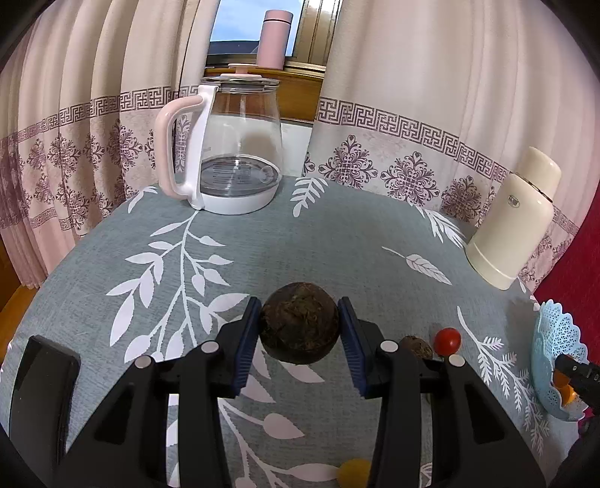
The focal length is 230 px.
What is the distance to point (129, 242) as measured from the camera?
0.218 m

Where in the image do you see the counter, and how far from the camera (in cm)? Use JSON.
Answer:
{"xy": [338, 244], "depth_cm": 29.2}

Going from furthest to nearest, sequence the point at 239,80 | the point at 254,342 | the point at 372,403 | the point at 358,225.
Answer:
the point at 358,225 > the point at 239,80 > the point at 372,403 > the point at 254,342

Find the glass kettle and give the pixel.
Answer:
[236, 150]

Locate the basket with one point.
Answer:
(555, 349)

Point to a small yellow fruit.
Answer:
[353, 472]

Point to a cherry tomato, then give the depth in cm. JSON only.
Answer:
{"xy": [447, 340], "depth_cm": 17.3}

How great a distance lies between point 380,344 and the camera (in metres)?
0.078

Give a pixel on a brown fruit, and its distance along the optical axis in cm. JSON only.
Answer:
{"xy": [417, 346], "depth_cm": 16.6}

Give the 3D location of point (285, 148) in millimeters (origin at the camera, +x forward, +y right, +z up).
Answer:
(486, -28, 218)

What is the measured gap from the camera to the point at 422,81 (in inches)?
13.10

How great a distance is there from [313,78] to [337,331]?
19.25 inches

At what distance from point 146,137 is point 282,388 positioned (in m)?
0.545

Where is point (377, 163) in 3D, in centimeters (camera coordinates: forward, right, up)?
(46.6, 17.6, 18.1)

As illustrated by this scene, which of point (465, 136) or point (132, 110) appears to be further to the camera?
point (465, 136)

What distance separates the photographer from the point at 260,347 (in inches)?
6.66

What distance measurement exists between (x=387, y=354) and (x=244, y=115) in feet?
0.958

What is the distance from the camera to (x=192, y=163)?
262 mm

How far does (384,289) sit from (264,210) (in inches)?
7.75

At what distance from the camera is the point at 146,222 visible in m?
0.253

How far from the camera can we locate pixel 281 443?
11.0 cm

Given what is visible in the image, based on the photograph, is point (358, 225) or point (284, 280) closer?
point (284, 280)

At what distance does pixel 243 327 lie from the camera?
9.1 centimetres
